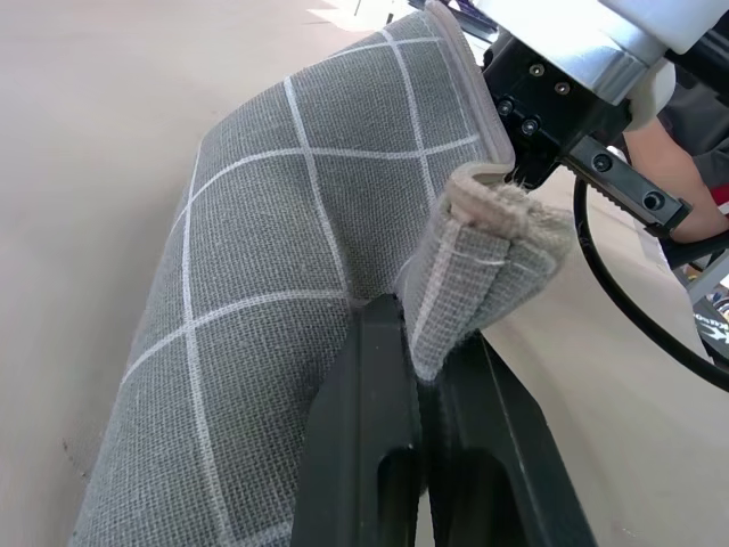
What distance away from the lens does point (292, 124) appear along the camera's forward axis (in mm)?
119

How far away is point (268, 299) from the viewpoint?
0.297ft

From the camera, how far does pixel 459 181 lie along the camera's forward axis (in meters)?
0.060

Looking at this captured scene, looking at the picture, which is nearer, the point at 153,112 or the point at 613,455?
the point at 613,455

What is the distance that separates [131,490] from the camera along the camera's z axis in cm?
7.7

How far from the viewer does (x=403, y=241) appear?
0.109m

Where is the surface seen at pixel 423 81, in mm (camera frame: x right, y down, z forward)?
(16, -54, 122)

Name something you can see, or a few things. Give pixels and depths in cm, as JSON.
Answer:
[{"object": "pouch", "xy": [285, 285], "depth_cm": 9.3}]

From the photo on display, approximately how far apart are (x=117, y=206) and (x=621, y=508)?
191 mm

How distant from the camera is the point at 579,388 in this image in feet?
0.563

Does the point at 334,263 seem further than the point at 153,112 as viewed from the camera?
No

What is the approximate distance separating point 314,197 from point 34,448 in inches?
3.14

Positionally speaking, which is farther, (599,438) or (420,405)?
(599,438)

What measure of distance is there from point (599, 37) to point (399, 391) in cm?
10.2

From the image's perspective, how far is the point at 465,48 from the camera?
12.4 cm

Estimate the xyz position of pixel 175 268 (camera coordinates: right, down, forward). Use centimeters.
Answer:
(-4.4, -0.2, 10.5)

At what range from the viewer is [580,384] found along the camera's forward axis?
17.3 cm

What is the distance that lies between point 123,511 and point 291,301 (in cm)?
4.6
